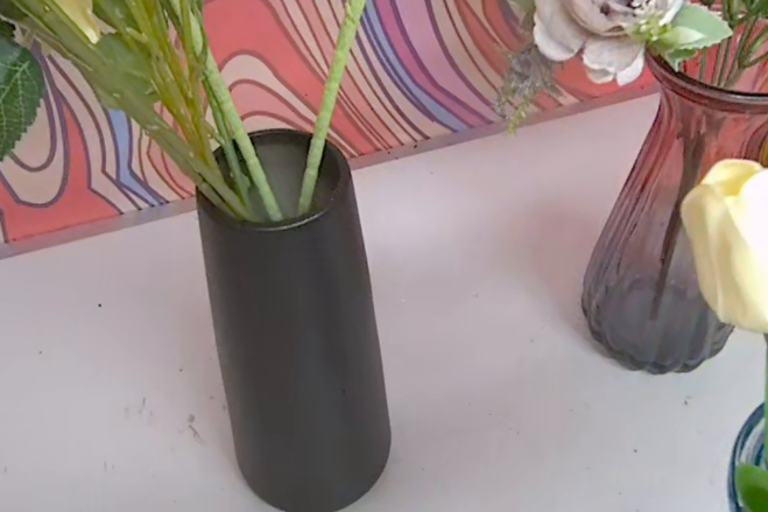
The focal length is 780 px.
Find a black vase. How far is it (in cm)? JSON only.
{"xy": [295, 331], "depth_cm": 36.7}
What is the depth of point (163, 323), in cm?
57.9
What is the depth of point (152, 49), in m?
0.302
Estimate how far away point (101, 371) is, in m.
0.551
